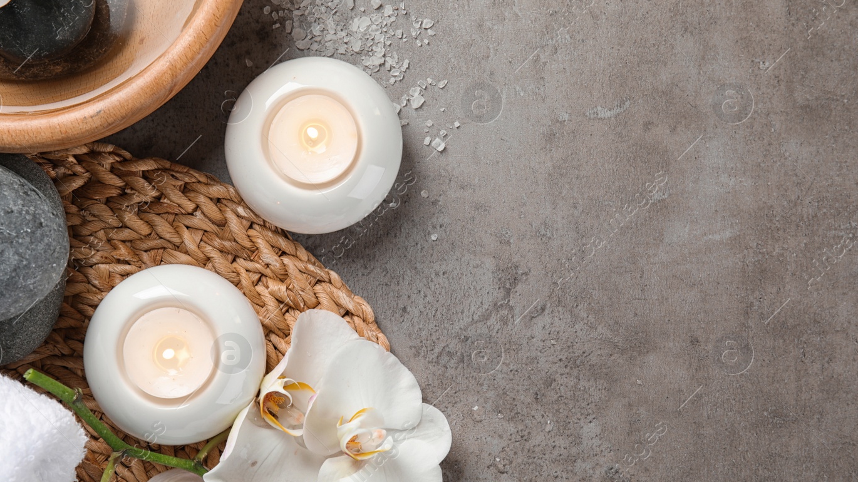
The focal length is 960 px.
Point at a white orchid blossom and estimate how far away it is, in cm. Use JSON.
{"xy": [339, 432], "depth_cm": 41.1}
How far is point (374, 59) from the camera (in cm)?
47.3
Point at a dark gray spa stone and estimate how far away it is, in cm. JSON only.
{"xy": [46, 68], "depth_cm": 39.2}
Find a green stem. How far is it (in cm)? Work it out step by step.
Pixel: (101, 427)
Edge pixels: (24, 375), (201, 475)
Span in the image = √((201 − 24)² + (475 − 375)²) = 203 px
Physical span ≈ 8.3 cm
Distance from the camera = focal length × physical span / span in the image = 960 × 8.3 / 203 = 39.3 cm
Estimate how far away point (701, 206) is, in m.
0.494
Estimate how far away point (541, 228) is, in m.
0.485
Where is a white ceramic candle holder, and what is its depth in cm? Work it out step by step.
Pixel: (175, 355)
Edge pixels: (99, 402), (251, 307)
Span in the image = √((251 − 99)² + (402 − 307)²) = 179 px
Physical span ≈ 7.6 cm
Distance from the camera = focal length × physical span / span in the image = 960 × 7.6 / 179 = 40.8 cm
